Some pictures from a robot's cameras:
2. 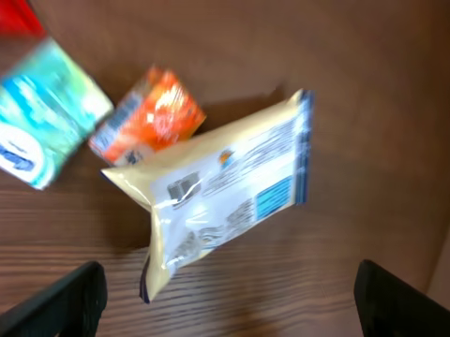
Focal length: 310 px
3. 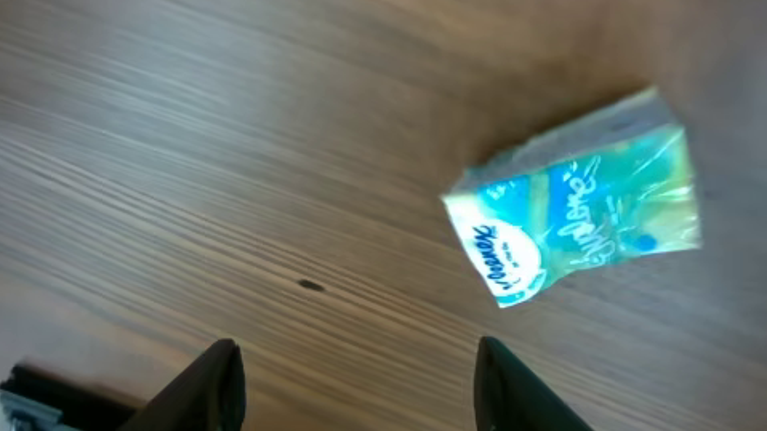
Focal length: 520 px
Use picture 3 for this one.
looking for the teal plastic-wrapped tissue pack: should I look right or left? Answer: right
